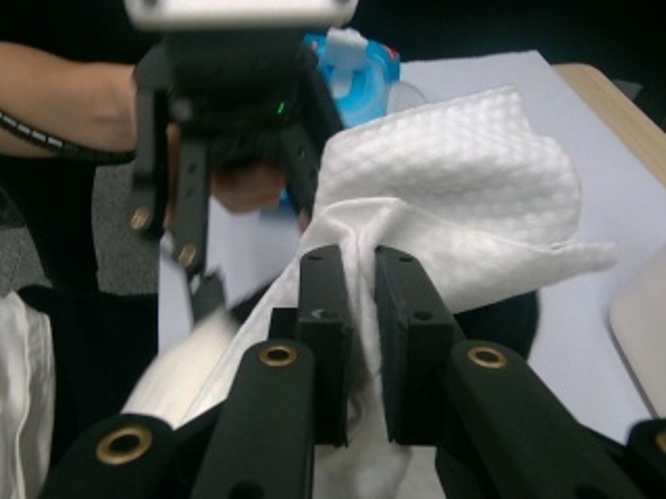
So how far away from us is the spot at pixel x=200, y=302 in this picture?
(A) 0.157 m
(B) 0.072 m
A
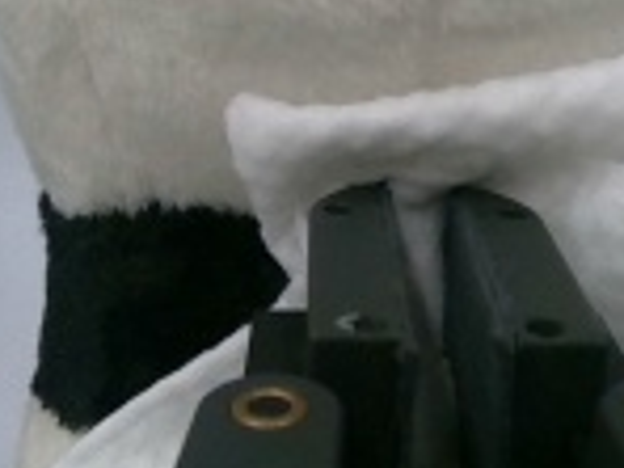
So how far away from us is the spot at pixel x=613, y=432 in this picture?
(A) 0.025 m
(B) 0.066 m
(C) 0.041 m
B
